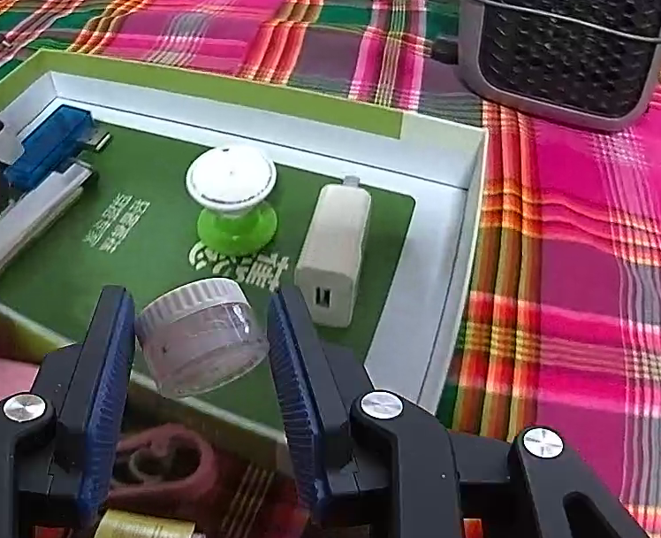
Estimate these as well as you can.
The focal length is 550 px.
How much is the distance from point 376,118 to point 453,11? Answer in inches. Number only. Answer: 7.6
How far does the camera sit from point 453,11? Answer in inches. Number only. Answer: 14.2
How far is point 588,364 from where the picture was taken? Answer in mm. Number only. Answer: 194
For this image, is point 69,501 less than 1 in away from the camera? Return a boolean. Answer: false
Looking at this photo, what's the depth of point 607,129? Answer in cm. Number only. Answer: 27.2
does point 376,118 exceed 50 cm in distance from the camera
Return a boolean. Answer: false
